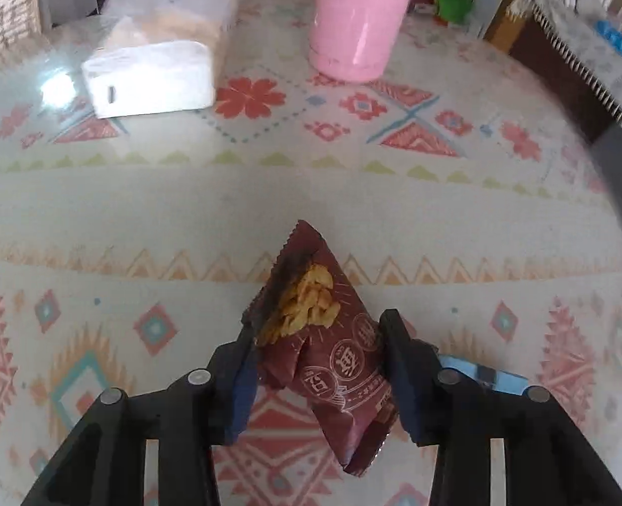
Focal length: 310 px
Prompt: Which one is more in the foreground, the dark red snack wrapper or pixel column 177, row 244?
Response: dark red snack wrapper

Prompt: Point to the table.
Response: column 75, row 215

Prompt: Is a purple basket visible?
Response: No.

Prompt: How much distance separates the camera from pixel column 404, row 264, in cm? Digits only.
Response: 15.7

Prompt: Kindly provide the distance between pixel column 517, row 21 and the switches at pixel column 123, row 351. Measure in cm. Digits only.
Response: No switches in view.

